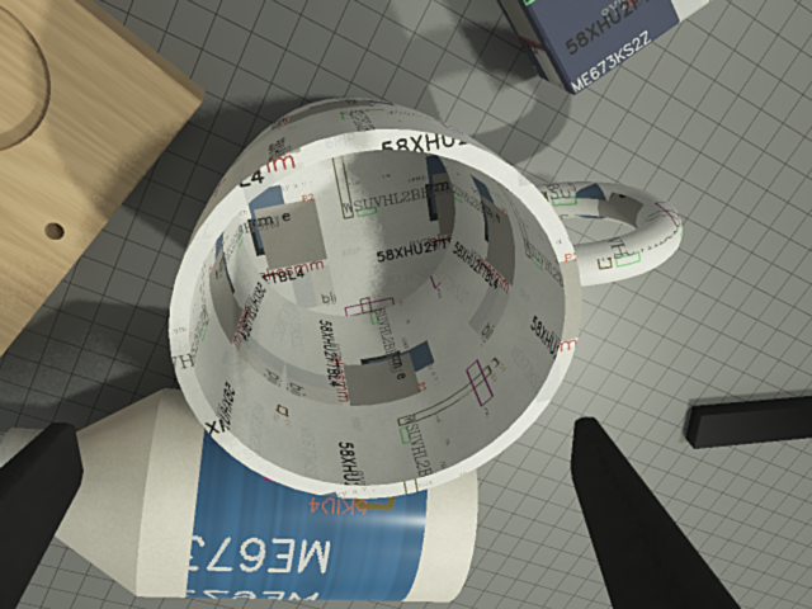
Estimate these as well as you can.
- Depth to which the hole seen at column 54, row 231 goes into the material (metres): 0.009 m
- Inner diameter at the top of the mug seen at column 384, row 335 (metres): 0.080 m
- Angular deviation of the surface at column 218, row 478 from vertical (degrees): 43°
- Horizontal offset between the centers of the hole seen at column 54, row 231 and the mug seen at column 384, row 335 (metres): 0.079 m
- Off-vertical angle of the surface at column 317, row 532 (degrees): 68°
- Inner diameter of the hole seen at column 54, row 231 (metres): 0.005 m
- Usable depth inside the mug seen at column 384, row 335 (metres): 0.072 m
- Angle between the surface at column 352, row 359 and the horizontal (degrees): 82°
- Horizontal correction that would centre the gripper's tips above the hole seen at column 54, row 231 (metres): 0.064 m
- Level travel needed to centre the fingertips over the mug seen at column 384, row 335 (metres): 0.017 m
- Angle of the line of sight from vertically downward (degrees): 28°
